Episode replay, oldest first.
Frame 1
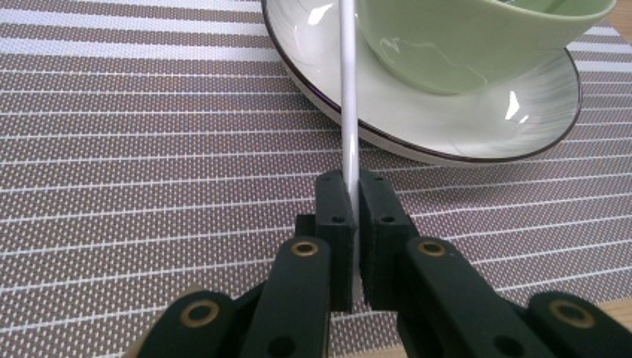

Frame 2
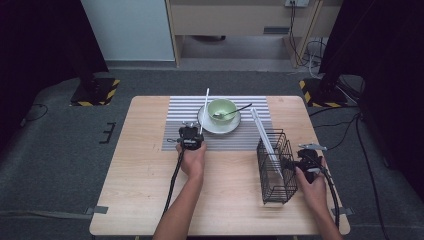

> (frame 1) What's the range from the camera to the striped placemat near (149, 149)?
5.6 inches, roughly.
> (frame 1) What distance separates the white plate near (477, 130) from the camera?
The camera is 6.9 inches from the white plate near (477, 130).
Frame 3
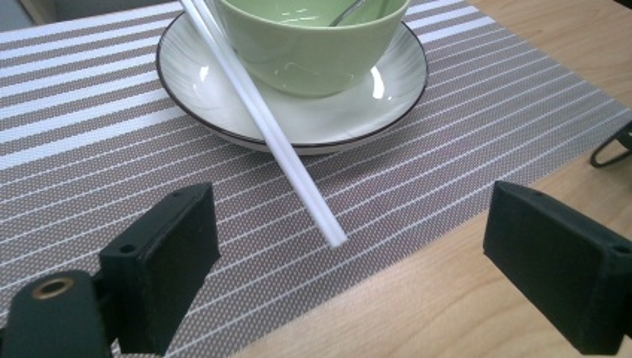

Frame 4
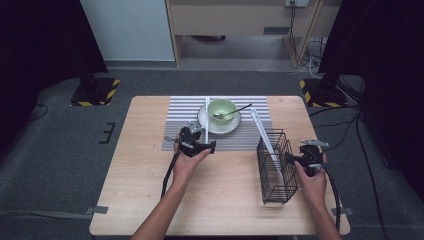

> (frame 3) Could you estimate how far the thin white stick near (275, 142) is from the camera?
The depth is 6.3 inches.
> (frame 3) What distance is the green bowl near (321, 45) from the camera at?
The green bowl near (321, 45) sits about 6.5 inches away.
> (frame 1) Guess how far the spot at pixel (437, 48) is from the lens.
5.6 inches from the camera.
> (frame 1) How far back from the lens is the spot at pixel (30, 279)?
Estimated at 4.3 inches.
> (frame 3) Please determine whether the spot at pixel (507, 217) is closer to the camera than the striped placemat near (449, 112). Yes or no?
Yes
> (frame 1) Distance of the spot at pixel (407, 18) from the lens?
It's 5.4 inches away.
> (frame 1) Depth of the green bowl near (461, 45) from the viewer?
5.3 inches, roughly.
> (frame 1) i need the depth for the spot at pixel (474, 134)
It's about 6.8 inches away.
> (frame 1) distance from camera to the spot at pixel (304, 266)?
About 2.6 inches from the camera.
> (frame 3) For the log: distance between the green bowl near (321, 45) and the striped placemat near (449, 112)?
Around 4.8 inches, point to point.
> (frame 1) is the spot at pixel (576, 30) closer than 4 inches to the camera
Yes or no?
No
